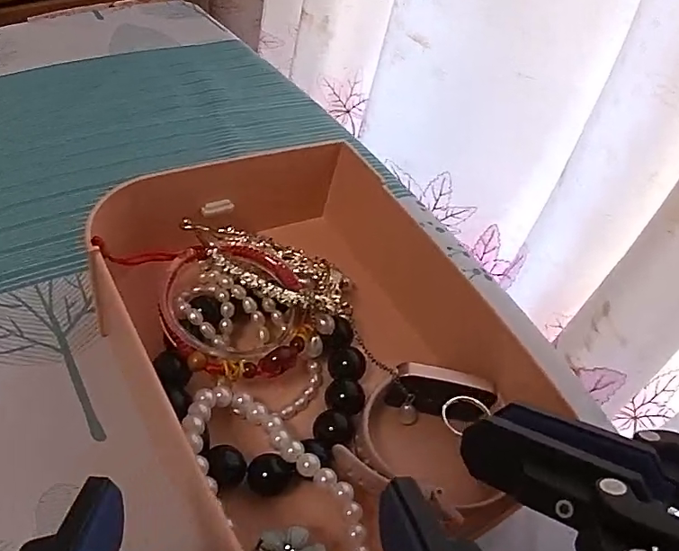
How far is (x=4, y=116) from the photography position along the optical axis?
0.304 m

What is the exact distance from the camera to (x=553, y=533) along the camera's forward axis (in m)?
0.198

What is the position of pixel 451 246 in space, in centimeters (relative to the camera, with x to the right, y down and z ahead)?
(6.3, -1.7, 30.4)

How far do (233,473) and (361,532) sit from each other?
47mm

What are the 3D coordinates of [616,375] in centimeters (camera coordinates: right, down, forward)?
(18.6, 6.0, 32.9)

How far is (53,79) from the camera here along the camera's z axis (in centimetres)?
34.6

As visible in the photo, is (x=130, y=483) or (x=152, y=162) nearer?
(x=130, y=483)

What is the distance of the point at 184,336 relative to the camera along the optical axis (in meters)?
0.195

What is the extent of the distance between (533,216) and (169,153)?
1.039 feet

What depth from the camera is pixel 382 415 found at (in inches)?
8.27

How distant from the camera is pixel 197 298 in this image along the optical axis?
0.217 meters

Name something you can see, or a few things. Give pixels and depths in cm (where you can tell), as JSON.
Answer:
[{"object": "jewelry tray", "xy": [457, 303], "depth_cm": 22.4}, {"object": "blue flower earring", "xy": [290, 550], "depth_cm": 15.0}, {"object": "pearl strand", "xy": [273, 431]}, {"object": "leaf-print curtain", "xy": [583, 42], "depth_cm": 36.0}, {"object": "black bead bracelet", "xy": [340, 393]}]

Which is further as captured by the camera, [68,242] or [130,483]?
[68,242]

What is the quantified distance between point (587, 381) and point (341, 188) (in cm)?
21.6

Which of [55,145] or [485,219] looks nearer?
[55,145]

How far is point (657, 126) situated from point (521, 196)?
0.609ft

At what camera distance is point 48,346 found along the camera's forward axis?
19.9 centimetres

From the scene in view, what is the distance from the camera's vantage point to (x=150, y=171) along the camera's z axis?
29.1cm
